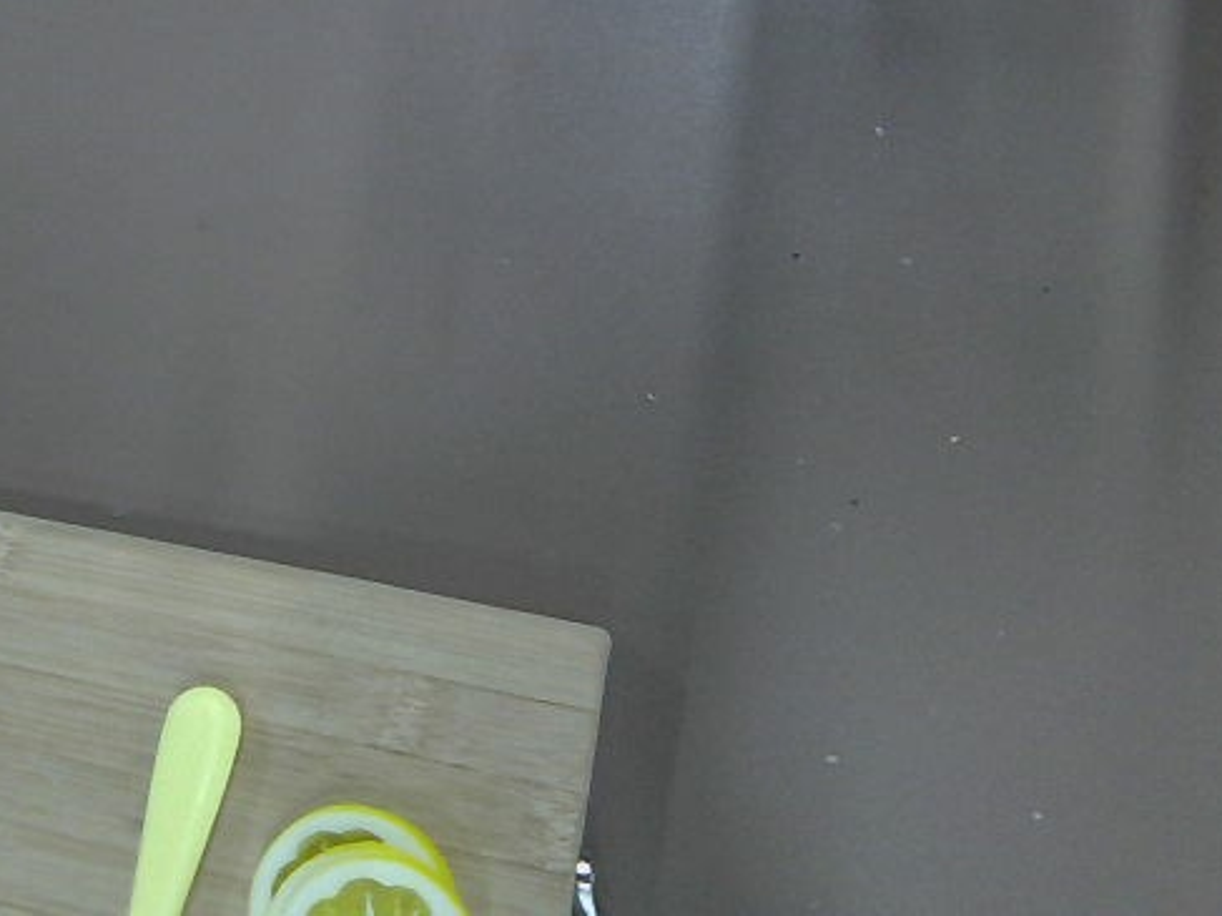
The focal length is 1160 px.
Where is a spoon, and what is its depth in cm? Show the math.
Pixel: (201, 734)
Edges: (148, 795), (216, 812)
Span in pixels = √((216 − 148)² + (812 − 795)²) = 70 px
Real span ≈ 2.0 cm
Distance from the camera = focal length × real span / span in pixels = 1160 × 2.0 / 70 = 33.1 cm
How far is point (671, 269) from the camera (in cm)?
34.9
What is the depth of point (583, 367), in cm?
35.0
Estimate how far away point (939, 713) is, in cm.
32.6
